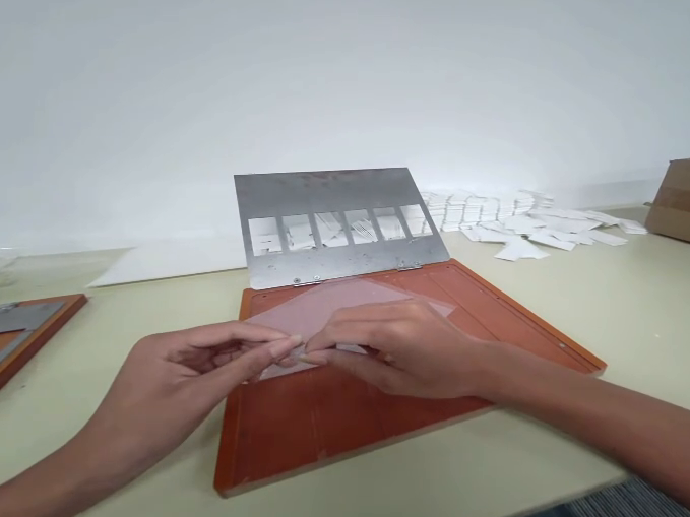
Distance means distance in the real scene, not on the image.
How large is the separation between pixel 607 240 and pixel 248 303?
2.022ft

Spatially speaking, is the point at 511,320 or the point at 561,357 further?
the point at 511,320

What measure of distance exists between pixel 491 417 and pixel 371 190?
1.375 ft

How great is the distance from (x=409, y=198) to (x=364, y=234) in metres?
0.13

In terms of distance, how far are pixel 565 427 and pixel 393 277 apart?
0.28 meters

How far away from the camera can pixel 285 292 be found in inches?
17.07

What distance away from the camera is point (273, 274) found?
442 millimetres

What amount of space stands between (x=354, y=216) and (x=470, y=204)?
0.796 feet

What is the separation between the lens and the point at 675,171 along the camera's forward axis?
1.560ft

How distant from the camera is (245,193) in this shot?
49.5cm

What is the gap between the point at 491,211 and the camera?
25.21 inches

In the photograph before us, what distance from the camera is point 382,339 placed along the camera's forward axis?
19.8cm

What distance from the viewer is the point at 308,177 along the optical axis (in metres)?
0.52

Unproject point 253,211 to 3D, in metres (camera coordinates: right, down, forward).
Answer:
(-0.130, -0.092, 0.488)

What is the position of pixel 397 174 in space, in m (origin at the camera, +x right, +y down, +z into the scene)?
(0.090, -0.193, 0.531)

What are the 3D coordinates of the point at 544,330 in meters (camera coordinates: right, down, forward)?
(0.204, 0.099, 0.306)

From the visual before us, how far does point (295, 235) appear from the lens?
66.7cm

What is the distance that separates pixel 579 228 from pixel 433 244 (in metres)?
0.35

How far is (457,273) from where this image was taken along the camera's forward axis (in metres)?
0.44
